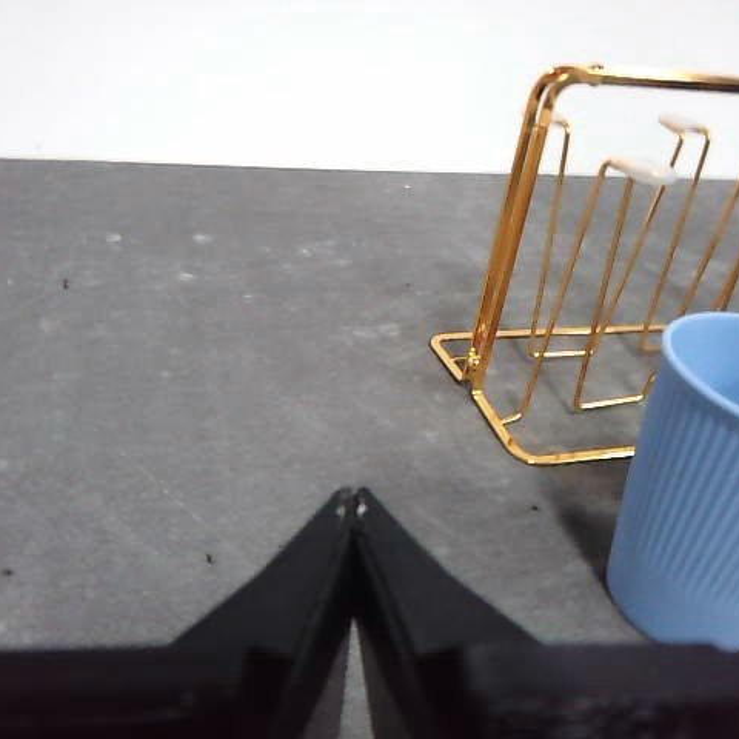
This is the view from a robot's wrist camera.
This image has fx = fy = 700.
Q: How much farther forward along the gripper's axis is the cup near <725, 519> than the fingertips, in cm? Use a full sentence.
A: The cup near <725, 519> lies ahead of the gripper tips, along the gripper axis, by 7.7 centimetres.
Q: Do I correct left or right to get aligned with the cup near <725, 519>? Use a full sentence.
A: The lateral correction needed for the cup near <725, 519> is to the right.
